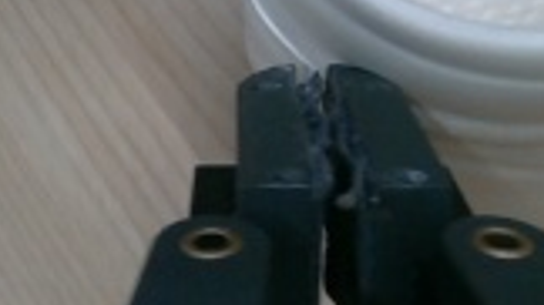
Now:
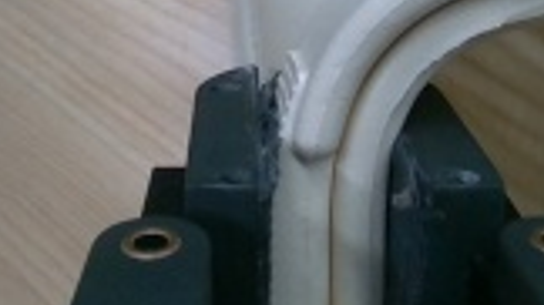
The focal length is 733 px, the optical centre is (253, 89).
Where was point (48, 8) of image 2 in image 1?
[168, 110]
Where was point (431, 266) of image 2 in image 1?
on the gripper
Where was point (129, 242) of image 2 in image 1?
on the gripper
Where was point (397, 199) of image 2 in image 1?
on the gripper
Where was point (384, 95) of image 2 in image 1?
moved
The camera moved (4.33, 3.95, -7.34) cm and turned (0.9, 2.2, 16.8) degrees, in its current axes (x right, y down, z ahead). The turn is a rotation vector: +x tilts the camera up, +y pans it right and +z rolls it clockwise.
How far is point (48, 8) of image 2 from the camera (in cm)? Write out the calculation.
In image 1: (168, 110)
Lens distortion: small
Corrected for the turn = (168, 110) rotated by (-0.9, -2.2, -16.8) degrees = (151, 149)
Disparity in y = 149 - 8 = 141 px
Pixels from centre = 149 - 89 = 60 px
Depth = (focal length * move down - pixels from centre * move ahead) / disparity = (733 * 3.95 - 60 * (-7.34)) / 141 = (2895.35 - (-440.4)) / 141 = 3335.75 / 141 = 23.7 cm
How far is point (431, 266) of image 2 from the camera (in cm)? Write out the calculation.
In image 1: it moves with the camera, so can't triangulate
Estimated depth ≈ 7.6 cm
